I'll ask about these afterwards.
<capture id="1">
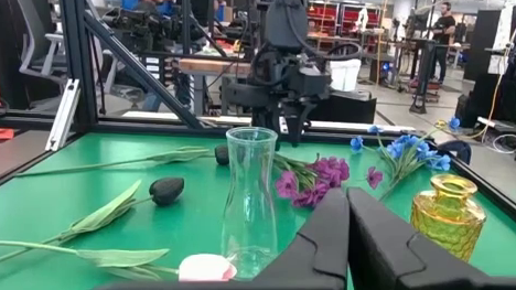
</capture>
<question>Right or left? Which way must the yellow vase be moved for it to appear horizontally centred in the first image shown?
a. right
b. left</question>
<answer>b</answer>
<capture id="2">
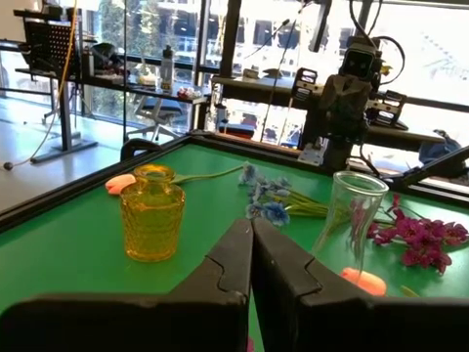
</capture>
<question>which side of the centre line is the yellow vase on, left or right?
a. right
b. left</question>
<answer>b</answer>
